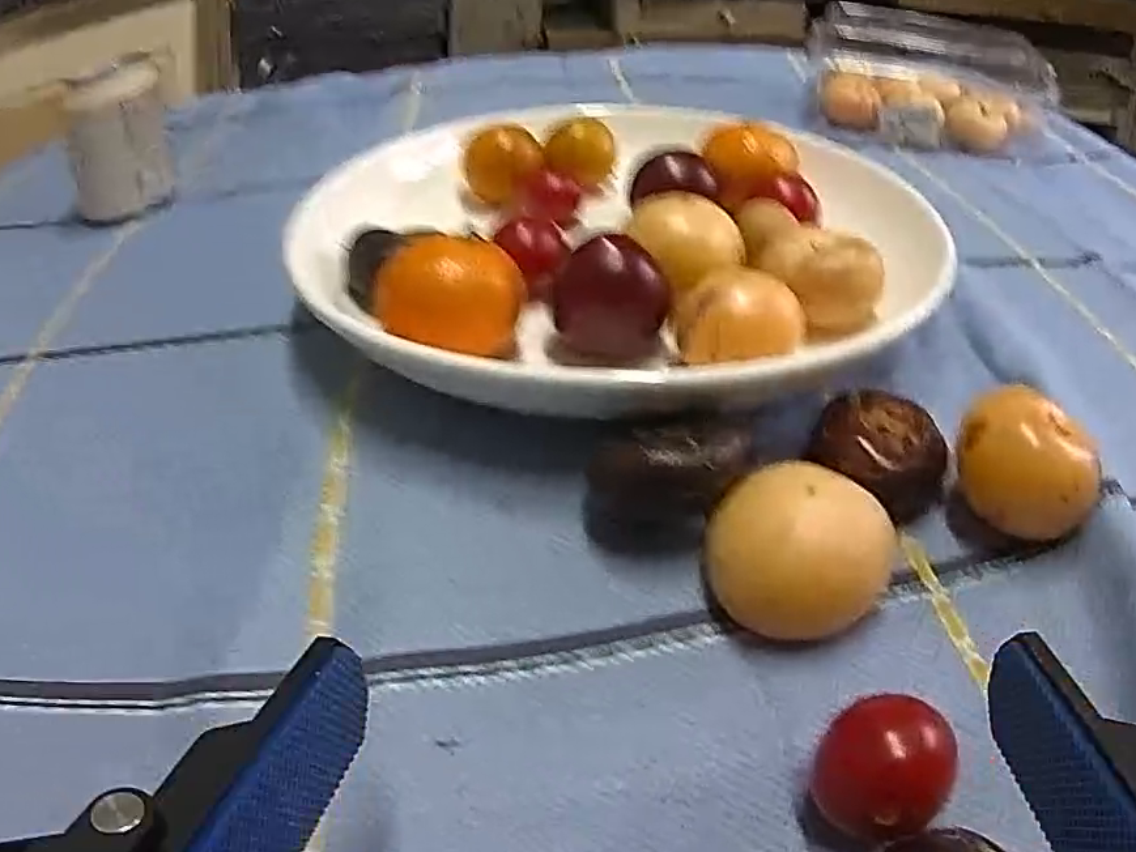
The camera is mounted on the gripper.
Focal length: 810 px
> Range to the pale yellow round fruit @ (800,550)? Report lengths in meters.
0.179
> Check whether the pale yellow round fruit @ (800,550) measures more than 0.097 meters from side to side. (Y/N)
N
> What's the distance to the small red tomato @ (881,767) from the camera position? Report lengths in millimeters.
136
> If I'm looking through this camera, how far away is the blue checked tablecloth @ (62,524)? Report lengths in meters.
0.197
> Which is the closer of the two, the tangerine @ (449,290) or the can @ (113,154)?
tangerine
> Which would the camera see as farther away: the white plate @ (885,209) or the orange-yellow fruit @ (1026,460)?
white plate
